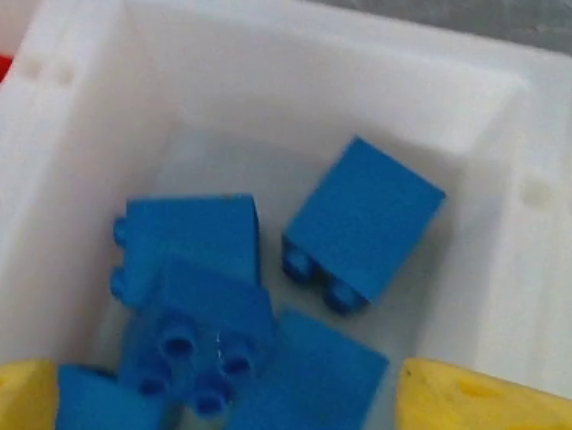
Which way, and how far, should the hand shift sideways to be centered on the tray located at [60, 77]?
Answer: 4.1 centimeters left
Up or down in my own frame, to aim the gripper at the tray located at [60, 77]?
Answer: Up
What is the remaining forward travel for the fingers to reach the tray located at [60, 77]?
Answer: Around 7.3 centimeters
